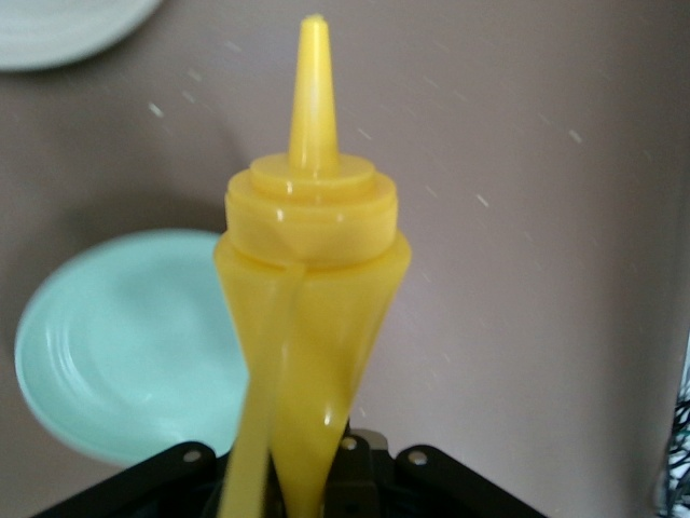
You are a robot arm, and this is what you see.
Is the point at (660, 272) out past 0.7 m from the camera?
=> No
